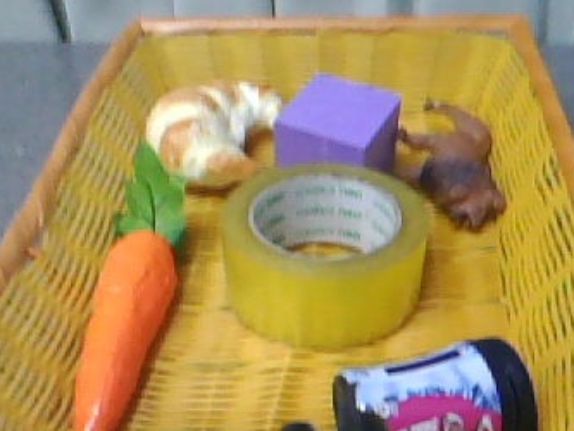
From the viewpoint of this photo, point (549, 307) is 414 mm away.
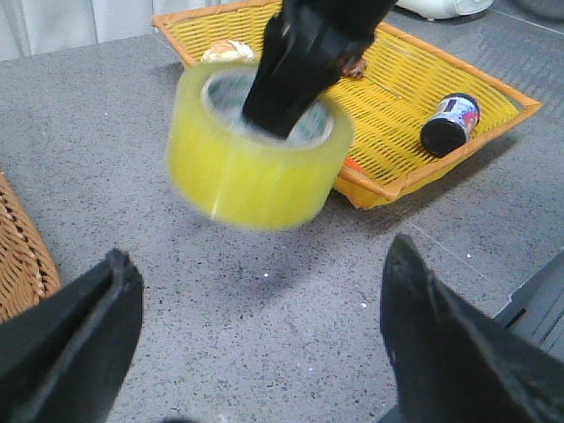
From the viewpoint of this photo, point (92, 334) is 83 mm away.
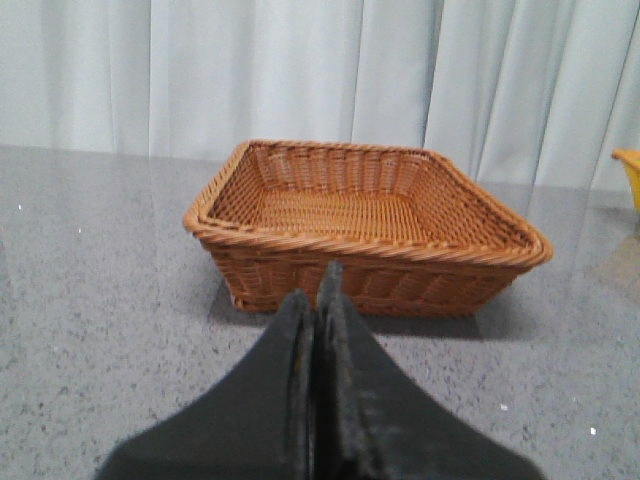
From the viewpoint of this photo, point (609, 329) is 358 mm away.
